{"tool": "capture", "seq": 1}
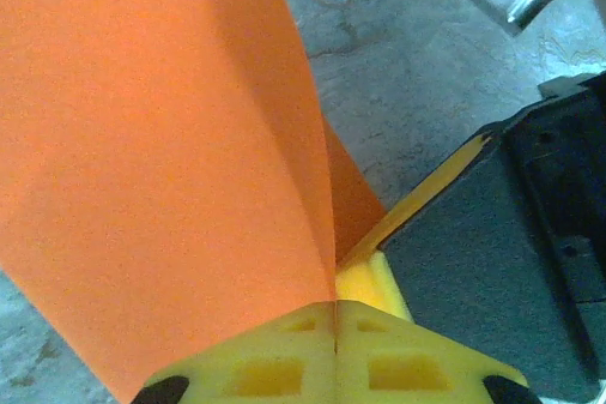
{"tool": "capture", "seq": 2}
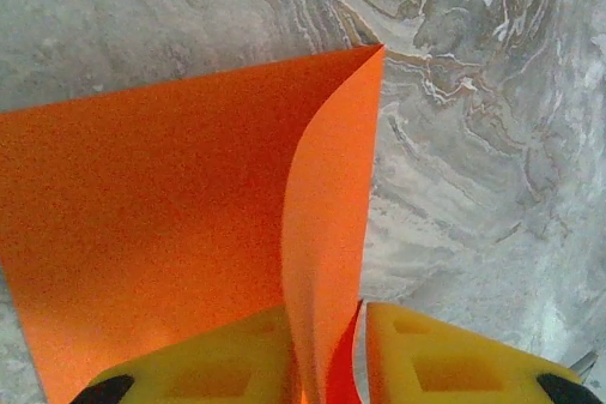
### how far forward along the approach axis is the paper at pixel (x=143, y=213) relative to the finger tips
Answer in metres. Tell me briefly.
Approximately 0.012 meters.

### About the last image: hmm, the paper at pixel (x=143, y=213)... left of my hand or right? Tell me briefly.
From what I can see, left.

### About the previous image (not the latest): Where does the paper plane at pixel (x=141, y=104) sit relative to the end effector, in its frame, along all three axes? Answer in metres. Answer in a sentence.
Travel 0.052 meters to the left, 0.029 meters up and 0.051 meters forward.

